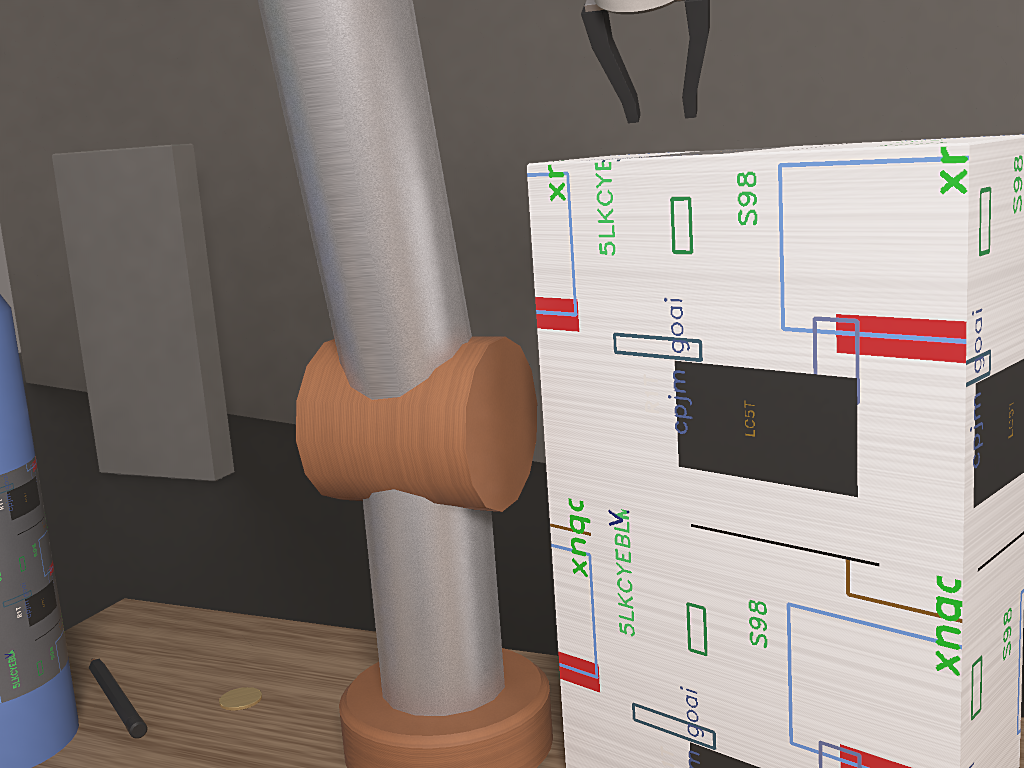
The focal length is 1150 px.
What's the depth of the coin at (240, 698) in this frame? 64.7 centimetres
Is the distance from the camera to the pencil at (118, 699) smaller than the distance from the camera to the point at (537, 490)? Return a boolean. true
Estimate, in the real 3D scene, the distance from the point at (32, 229) to the coin at (240, 698). 474.2 centimetres
Which one is more distant from the lens: the point at (629, 499) or the point at (32, 229)? the point at (32, 229)
what is distance between the pencil at (118, 699) and the point at (629, 499) 33.7 centimetres
How far away from the viewer does the point at (276, 107) sit? 378.0 centimetres
Tell me if the point at (417, 159) is nearer to the camera than 95 centimetres. Return a boolean. true
